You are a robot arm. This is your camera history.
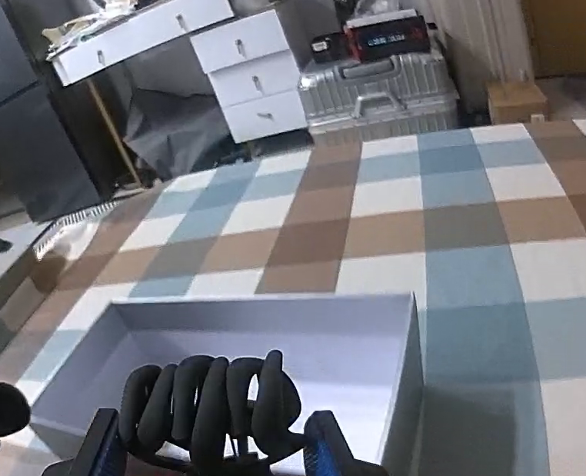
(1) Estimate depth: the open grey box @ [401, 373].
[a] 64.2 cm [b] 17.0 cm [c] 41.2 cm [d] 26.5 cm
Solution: b
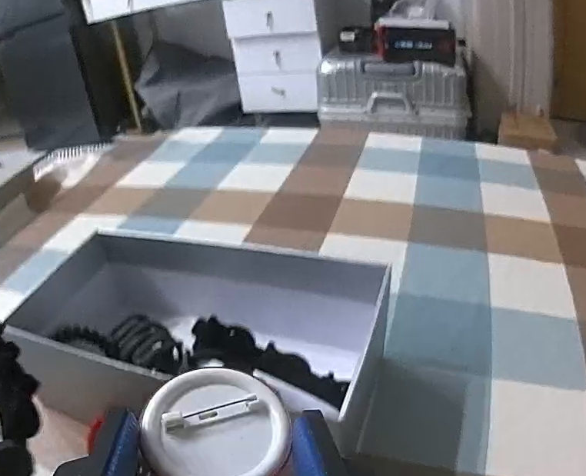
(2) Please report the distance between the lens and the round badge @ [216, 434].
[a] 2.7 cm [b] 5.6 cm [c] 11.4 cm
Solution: c
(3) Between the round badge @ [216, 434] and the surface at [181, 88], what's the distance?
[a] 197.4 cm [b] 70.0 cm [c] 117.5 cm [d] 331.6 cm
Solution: a
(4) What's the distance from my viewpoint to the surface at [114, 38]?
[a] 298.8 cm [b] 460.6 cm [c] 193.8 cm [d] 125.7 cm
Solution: c
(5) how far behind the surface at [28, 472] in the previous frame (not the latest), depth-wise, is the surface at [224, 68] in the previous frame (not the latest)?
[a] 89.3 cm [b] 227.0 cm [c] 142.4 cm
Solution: c
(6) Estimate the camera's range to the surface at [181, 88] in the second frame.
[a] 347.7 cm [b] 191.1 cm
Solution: b
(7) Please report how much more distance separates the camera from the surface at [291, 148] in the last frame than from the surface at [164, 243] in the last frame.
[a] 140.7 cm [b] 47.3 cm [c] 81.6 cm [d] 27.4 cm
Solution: d
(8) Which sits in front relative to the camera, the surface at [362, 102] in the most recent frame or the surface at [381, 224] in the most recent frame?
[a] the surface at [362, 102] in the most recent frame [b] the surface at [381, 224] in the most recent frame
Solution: b
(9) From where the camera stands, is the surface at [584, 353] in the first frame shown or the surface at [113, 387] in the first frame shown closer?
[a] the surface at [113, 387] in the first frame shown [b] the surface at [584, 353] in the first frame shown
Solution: b
